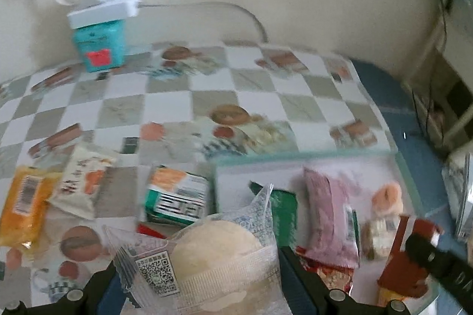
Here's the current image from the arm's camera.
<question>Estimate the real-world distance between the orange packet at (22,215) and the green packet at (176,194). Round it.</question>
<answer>0.17 metres</answer>
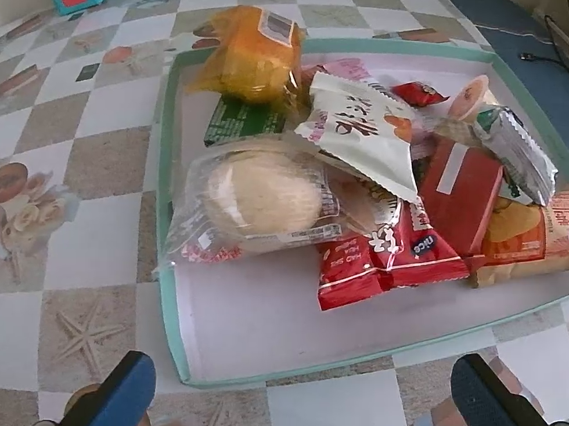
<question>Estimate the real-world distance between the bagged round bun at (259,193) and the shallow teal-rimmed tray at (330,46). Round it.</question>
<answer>0.18 metres</answer>
